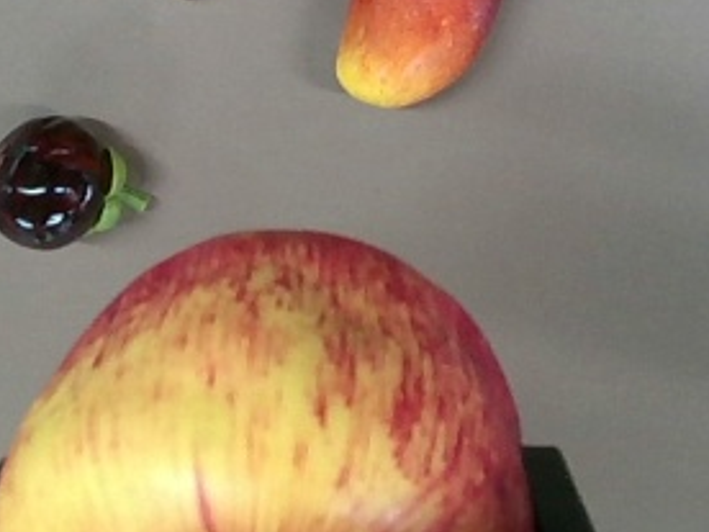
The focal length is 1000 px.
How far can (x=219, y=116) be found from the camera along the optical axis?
1.593ft

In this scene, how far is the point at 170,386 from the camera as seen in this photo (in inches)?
4.49

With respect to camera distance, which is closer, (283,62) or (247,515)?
(247,515)

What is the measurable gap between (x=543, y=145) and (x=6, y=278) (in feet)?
0.92

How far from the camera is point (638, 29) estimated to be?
465mm

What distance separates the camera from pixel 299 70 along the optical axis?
1.564ft

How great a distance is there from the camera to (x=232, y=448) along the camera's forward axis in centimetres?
11.0

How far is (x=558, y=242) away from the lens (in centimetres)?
50.2

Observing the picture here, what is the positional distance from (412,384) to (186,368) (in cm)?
2.6

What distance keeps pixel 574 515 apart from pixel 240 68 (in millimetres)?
374

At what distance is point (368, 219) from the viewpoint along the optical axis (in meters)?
0.50

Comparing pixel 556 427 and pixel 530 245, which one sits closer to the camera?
pixel 530 245

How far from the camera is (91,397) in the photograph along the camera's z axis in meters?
0.12

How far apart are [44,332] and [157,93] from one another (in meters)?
0.14

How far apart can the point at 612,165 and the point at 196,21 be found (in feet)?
0.71

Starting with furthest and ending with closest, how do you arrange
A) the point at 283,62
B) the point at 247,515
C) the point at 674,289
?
1. the point at 674,289
2. the point at 283,62
3. the point at 247,515

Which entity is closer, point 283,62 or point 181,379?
point 181,379

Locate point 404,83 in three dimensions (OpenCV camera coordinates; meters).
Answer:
(0.022, -0.081, 0.434)

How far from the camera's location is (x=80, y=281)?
0.52m

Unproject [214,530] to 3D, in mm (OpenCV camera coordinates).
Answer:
(-15, 28, 109)

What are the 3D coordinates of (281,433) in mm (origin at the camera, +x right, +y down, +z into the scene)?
(-8, 18, 111)

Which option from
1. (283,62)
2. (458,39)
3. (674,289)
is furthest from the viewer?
(674,289)

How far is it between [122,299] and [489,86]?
1.204 ft
